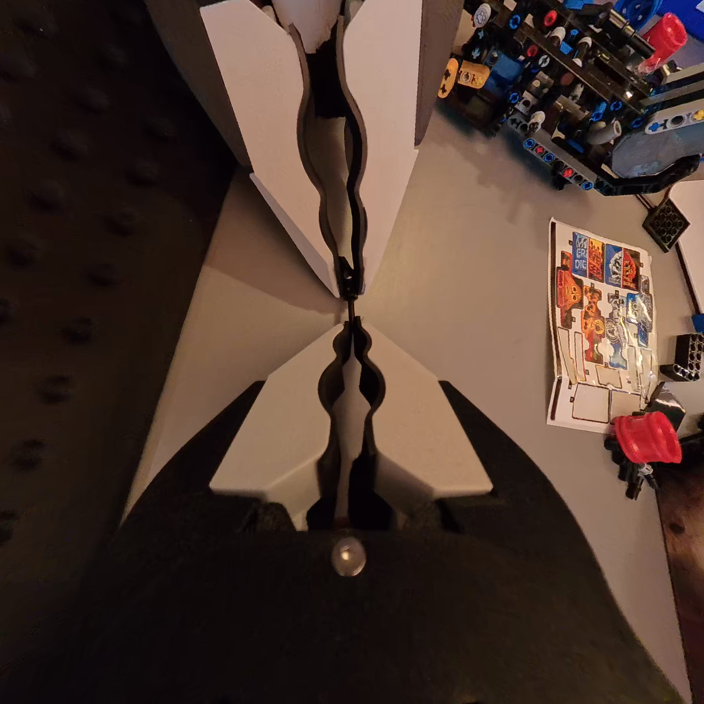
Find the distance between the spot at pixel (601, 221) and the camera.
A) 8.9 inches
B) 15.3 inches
A)
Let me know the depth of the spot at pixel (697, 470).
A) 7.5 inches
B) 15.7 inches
A)
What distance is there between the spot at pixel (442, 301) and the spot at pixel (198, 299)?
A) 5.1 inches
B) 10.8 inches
A)
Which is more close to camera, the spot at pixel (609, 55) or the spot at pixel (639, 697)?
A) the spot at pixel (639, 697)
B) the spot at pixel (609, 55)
A)
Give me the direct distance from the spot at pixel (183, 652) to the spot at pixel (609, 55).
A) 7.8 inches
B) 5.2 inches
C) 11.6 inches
C)
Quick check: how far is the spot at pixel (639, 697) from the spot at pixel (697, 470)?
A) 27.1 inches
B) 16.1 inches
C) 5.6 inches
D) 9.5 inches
D)
